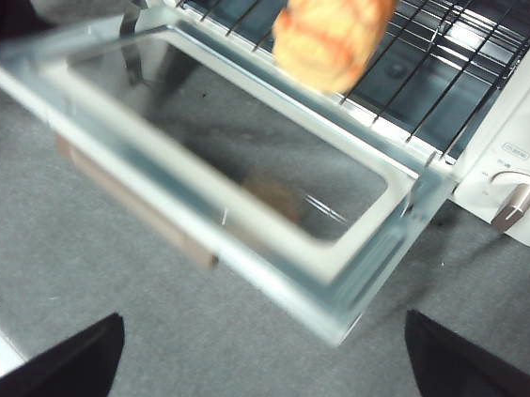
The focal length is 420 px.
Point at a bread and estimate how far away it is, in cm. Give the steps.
Position in the image: (331, 39)
Edge pixels: (273, 46), (376, 46)
Apparent span = 376 - 273 = 103 px
Real span ≈ 6.2 cm
Depth = focal length * real span / apparent span = 420 * 6.2 / 103 = 25.3 cm
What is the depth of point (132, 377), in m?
0.310
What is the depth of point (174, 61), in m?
0.406
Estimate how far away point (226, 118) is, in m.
0.379
